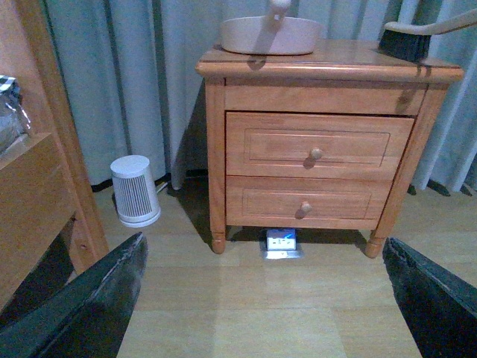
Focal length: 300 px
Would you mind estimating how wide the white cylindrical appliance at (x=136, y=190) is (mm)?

120 millimetres

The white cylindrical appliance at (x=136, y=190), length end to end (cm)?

22 centimetres

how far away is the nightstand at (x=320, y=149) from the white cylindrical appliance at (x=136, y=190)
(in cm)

53 centimetres

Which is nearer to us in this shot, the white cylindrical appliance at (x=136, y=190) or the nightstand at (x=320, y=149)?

The nightstand

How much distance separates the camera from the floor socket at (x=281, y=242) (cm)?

79 centimetres

